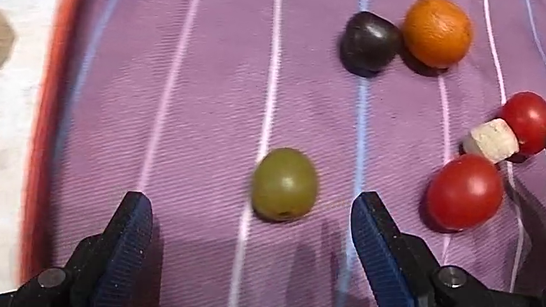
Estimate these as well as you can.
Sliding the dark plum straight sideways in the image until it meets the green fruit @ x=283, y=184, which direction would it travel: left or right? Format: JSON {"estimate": "left"}
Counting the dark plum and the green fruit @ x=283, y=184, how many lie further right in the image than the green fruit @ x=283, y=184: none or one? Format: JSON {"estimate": "one"}
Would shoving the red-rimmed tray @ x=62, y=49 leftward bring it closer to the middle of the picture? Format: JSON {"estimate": "no"}
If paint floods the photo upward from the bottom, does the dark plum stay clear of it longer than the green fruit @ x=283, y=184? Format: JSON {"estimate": "yes"}
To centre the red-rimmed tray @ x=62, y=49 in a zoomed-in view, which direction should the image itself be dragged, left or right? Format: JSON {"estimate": "right"}
